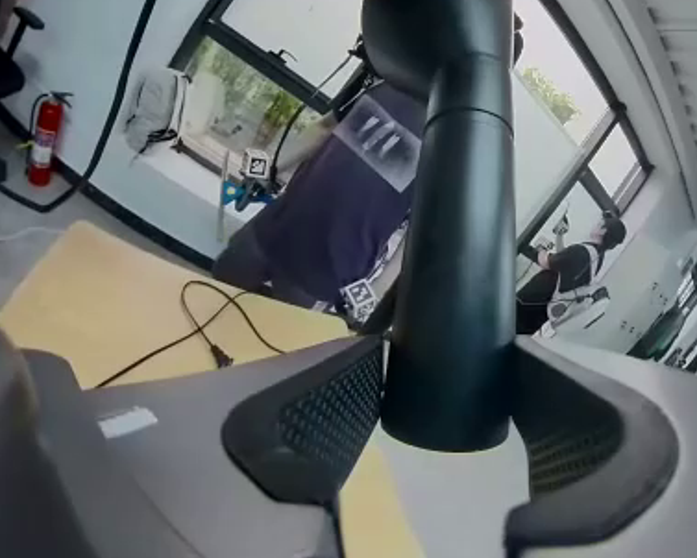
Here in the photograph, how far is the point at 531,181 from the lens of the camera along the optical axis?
1696mm

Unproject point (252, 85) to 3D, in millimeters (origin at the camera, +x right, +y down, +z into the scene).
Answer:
(-619, -1029, 1386)

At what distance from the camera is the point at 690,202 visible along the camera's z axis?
1469 mm

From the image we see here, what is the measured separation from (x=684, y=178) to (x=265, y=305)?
3.504 metres

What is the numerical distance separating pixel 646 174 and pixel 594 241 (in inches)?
56.47

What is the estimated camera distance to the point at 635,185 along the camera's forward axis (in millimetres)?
1673

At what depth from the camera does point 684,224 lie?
5.482 ft

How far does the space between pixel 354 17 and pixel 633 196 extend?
2.945 metres

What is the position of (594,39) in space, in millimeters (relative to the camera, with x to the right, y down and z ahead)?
(1540, -1549, 893)

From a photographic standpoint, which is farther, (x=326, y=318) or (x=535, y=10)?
(x=535, y=10)

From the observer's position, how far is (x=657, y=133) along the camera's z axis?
3.655ft

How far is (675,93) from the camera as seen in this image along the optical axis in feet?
2.541

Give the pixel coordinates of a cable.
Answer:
[220,355]

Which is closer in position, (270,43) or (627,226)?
(270,43)

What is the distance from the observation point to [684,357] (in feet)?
10.491

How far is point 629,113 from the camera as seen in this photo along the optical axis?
1.209 meters

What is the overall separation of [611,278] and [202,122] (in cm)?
335.7

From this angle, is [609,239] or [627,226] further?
[627,226]
